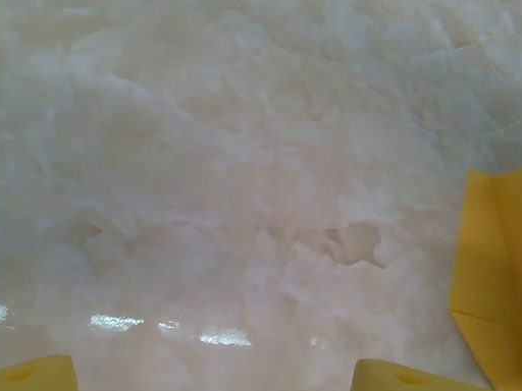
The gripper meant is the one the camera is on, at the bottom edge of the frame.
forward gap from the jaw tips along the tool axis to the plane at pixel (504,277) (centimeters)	15.8
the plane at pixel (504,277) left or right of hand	right
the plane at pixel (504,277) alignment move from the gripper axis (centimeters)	right 19.4, down 7.3
